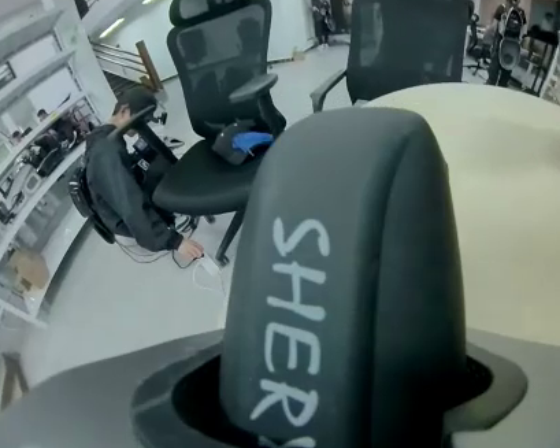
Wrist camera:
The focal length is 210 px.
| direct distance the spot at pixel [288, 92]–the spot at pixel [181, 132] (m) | 1.7 |
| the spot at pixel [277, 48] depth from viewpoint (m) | 4.0 |
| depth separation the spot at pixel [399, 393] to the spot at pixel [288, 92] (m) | 2.8 |
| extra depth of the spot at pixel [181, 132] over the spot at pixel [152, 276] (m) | 1.6 |
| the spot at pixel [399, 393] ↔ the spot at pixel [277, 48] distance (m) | 5.7 |
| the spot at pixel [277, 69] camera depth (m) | 3.9 |
